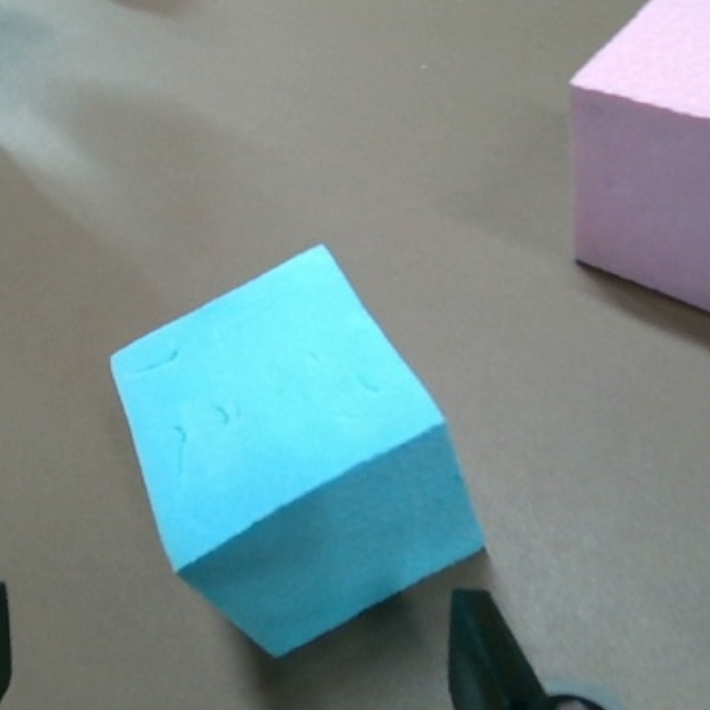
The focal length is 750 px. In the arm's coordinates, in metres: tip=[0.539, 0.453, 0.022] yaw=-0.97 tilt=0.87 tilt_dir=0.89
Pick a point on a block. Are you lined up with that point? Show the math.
Block: at (295, 452)
Going straight down, the gripper lands at: (236, 604)
Gap right in the image ≈ 0.023 m
Gap up in the image ≈ 0.018 m
Image right, in the arm's axes = (cos(yaw), sin(yaw)) = (cos(-0.97), sin(-0.97)) = (0.565, -0.825)
Image up, in the arm's axes = (-sin(yaw), cos(yaw)) = (0.825, 0.565)
Move = gap right * image right + gap up * image up = 0.023 * (0.565, -0.825) + 0.018 * (0.825, 0.565) = (0.028, -0.009) m
Target = tip + move = (0.539, 0.453) + (0.028, -0.009) = (0.567, 0.444) m
Distance to move = sqrt(0.028^2 + (-0.009)^2) = 0.029 m
Lined up (within 0.02 m)? 0.029 >= 0.02, so no
